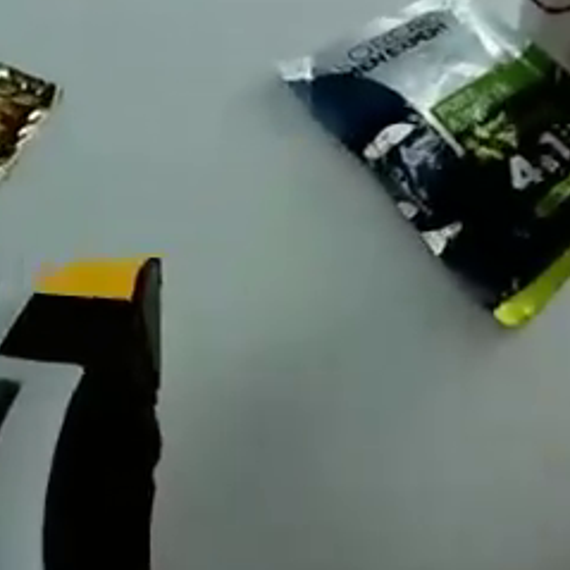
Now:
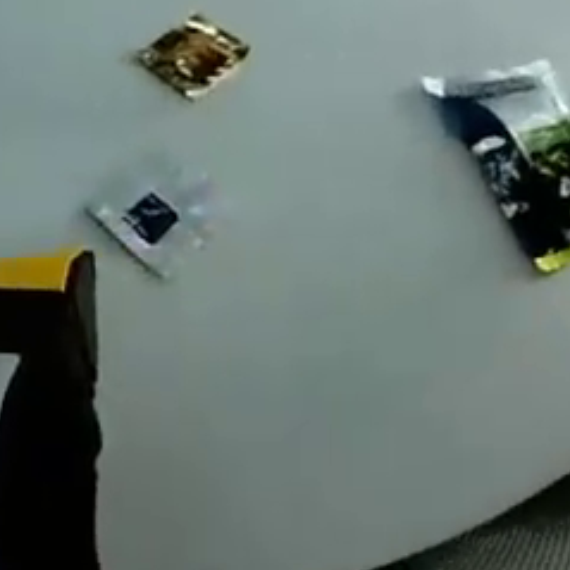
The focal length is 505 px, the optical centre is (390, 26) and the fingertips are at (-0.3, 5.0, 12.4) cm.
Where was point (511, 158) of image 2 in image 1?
[427, 148]
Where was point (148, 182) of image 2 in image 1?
out of view
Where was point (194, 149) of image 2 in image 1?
[7, 252]
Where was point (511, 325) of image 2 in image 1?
[463, 411]
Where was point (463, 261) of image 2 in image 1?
[379, 327]
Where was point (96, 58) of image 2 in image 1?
out of view
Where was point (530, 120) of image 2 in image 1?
[445, 80]
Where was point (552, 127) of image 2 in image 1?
[480, 81]
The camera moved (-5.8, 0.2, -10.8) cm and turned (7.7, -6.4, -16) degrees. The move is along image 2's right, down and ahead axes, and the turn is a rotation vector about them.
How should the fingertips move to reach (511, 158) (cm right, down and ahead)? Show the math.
Same point in image 1: (427, 148)
Lens distortion: small
Without the rotation = (427, 148) rotated by (-7.7, 6.4, 16) degrees = (440, 238)
Disparity in y = 238 - 158 = 80 px
Pixels from centre = 238 - 26 = 212 px
Depth = (focal length * move down - pixels from centre * move ahead) / disparity = (505 * 0.2 - 212 * (-10.8)) / 80 = (101 - (-2289.6)) / 80 = 2390.6 / 80 = 29.9 cm
Right of the camera ~ 7.5 cm
Down from the camera ~ 8.2 cm
Offset = (right, down, depth) - fingertips = (7.5, 8.2, 29.9) - (-0.3, 5.0, 12.4) = (7.8, 3.2, 17.5) cm
If I closed now, would that point be between the fingertips? no
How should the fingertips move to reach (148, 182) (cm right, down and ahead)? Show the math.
Same point in image 1: out of view, so can't triangulate
Depth by eye ~ 23.8 cm
Right of the camera ~ -12.9 cm
Down from the camera ~ 8.3 cm
Offset = (right, down, depth) - fingertips = (-12.9, 8.3, 23.8) - (-0.3, 5.0, 12.4) = (-12.6, 3.3, 11.4) cm
If I closed now, would that point be between the fingertips? no
